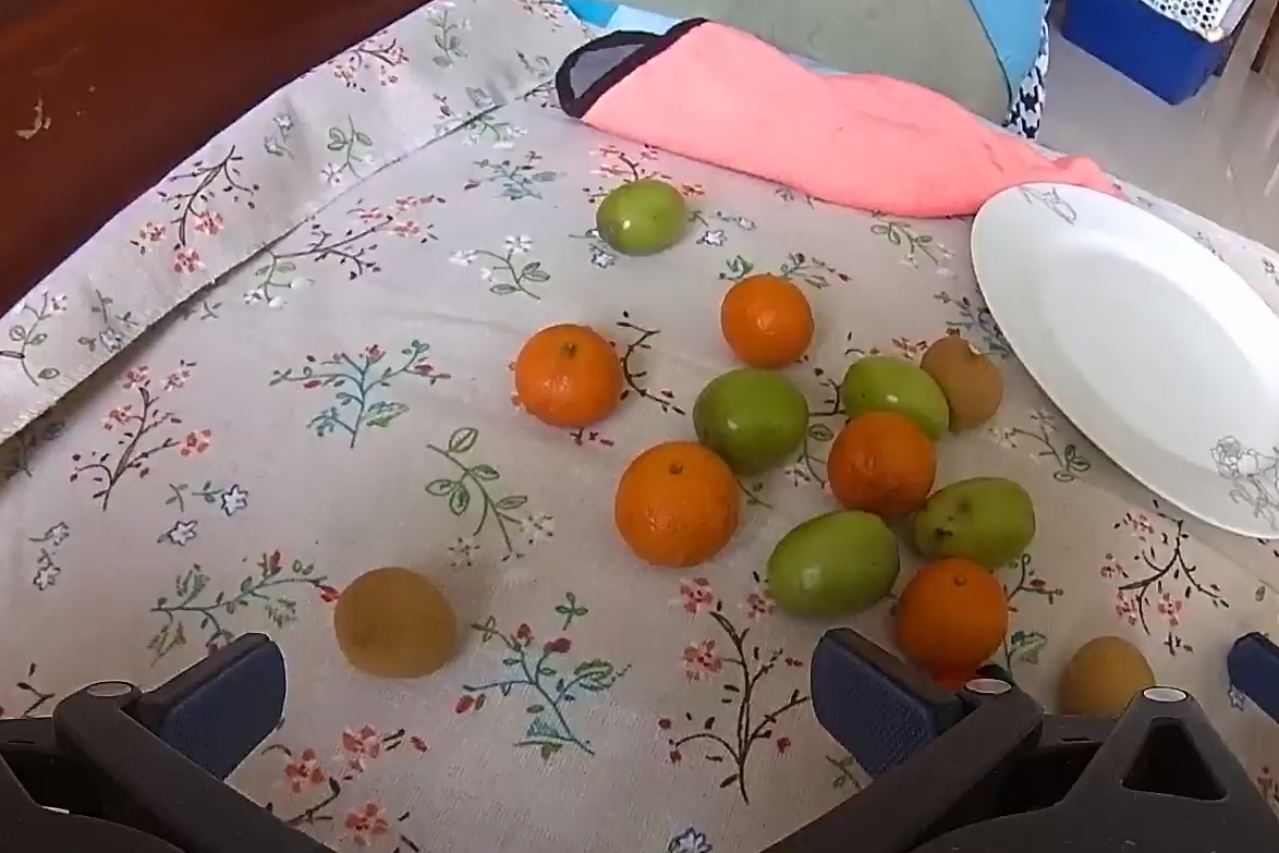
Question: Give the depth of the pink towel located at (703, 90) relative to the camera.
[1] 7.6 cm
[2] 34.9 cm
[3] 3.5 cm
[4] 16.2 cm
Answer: 2

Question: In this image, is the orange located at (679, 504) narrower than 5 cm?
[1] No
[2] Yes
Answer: 2

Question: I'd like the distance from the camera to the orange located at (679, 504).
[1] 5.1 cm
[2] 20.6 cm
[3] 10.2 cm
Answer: 2

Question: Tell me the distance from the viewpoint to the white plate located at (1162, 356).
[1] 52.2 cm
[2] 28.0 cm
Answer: 2

